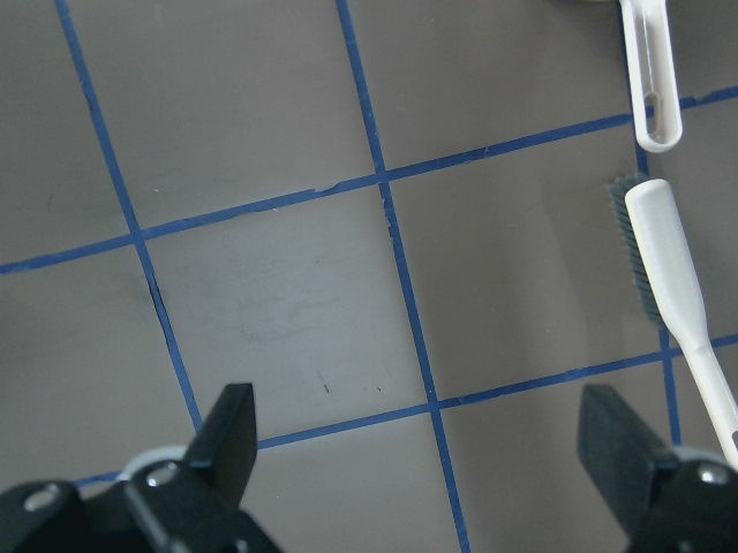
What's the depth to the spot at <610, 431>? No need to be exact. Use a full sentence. The range from the camera to the spot at <610, 431> is 5 inches.
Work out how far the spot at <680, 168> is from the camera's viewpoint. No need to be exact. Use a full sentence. Relative to the camera, the spot at <680, 168> sits at a depth of 20 inches.
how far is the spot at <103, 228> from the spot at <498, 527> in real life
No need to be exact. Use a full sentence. The spot at <103, 228> lies at a distance from the spot at <498, 527> of about 19 inches.
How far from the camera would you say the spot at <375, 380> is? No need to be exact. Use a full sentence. The spot at <375, 380> sits 21 inches from the camera.
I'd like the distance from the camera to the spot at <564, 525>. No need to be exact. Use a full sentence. The spot at <564, 525> lies at roughly 21 inches from the camera.
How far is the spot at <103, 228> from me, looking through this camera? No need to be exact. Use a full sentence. Looking through the camera, the spot at <103, 228> is about 20 inches away.
